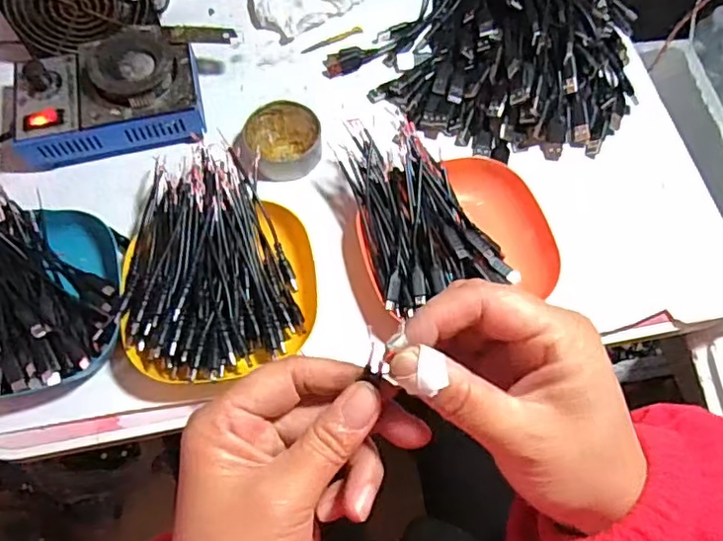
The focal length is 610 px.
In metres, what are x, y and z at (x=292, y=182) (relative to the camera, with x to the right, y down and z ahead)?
(-0.057, -0.074, 0.514)

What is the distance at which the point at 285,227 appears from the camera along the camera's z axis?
472 millimetres

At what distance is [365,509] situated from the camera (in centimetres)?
25.1

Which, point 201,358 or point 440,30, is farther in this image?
point 440,30

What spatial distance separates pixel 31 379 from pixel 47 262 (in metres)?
0.095

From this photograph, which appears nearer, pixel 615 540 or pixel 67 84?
pixel 615 540

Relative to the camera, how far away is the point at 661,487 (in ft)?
0.807

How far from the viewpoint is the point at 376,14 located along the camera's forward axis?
1.956 feet

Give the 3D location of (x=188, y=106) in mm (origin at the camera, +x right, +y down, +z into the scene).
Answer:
(-142, -135, 504)

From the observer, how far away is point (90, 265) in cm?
47.9

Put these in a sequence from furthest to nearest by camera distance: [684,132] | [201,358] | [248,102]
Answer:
[684,132] → [248,102] → [201,358]

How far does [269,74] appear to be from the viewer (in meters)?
0.574

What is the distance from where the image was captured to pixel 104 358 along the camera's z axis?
1.414ft

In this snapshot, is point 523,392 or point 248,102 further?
point 248,102

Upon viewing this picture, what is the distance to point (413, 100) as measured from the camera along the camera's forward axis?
0.533m

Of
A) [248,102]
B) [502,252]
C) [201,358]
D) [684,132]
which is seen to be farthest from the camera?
[684,132]

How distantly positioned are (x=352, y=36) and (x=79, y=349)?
368 millimetres

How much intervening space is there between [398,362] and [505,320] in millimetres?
46

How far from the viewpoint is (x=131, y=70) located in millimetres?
507

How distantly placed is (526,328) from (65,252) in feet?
1.238

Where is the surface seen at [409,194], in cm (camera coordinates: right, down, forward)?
(3.6, -5.7, 46.7)

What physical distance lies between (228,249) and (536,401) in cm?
27.6

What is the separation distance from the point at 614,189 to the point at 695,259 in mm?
84
